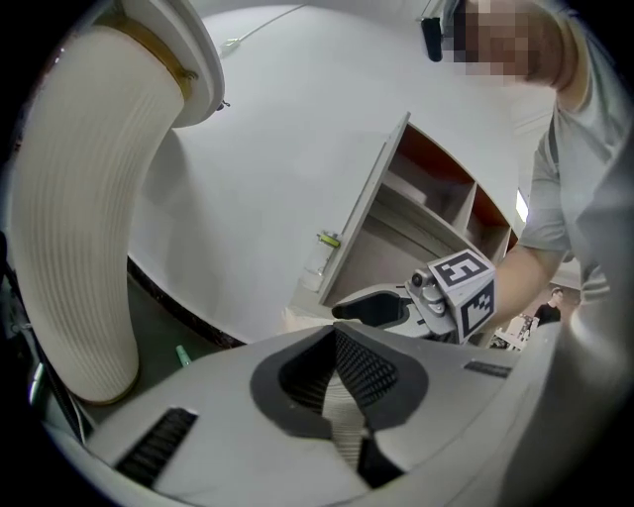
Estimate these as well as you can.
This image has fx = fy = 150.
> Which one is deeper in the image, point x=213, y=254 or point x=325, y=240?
point x=213, y=254
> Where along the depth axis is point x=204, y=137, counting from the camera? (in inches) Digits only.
15.1
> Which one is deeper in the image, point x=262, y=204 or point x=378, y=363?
point x=262, y=204
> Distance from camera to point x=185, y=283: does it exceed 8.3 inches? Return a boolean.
true
